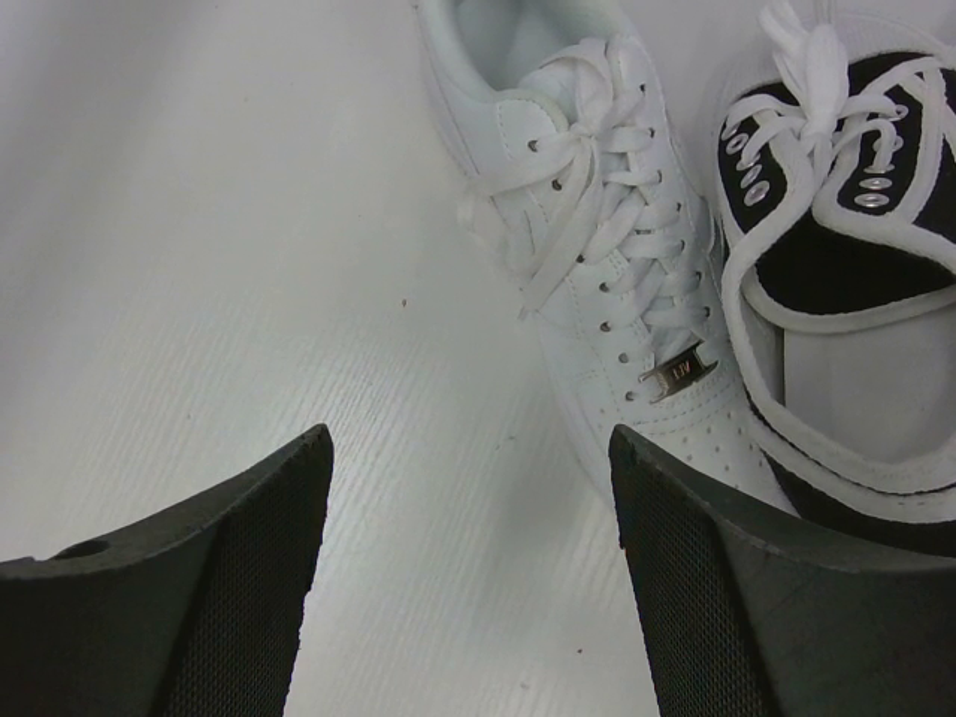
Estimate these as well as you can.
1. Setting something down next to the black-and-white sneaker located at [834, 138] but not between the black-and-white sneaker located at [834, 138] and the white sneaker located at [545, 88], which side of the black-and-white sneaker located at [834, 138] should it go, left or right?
right
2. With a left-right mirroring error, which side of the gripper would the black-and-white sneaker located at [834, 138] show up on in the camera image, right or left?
left
